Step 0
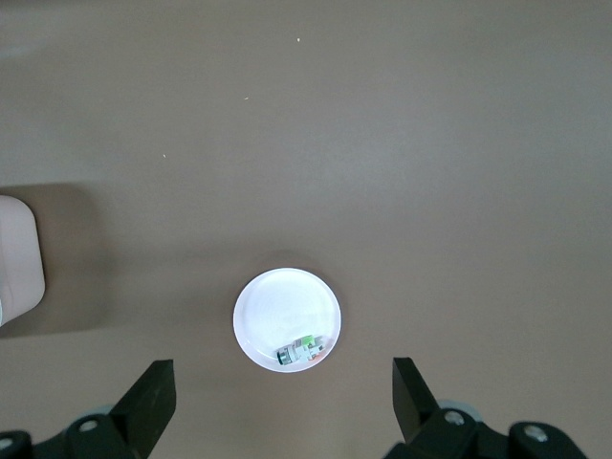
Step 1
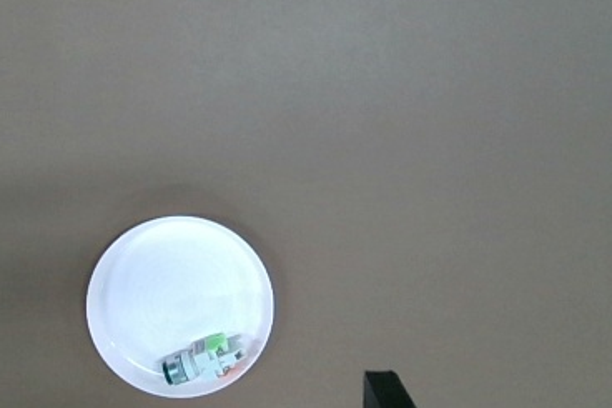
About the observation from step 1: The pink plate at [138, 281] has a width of 185 millimetres.
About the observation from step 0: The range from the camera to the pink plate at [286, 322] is 646 millimetres.
